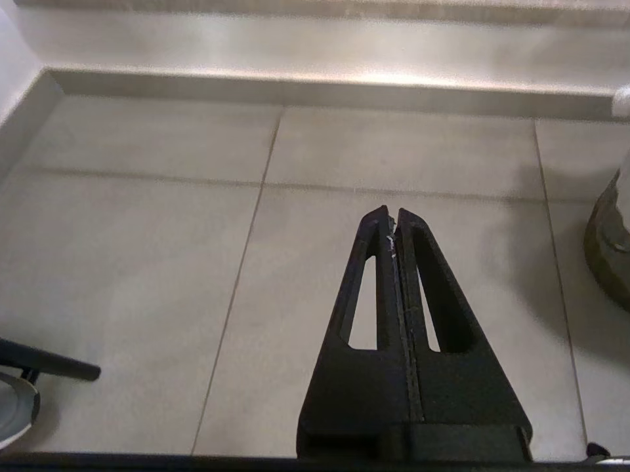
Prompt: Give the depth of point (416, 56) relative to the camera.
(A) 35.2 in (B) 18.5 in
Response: A

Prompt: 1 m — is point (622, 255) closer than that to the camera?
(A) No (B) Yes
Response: B

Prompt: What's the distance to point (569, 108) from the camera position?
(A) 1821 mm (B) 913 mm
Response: B

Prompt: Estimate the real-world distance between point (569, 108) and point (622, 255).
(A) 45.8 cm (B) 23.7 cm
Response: A

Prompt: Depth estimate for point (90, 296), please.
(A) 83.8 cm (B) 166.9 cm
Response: A

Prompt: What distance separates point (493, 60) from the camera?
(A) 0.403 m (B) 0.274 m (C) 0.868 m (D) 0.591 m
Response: C

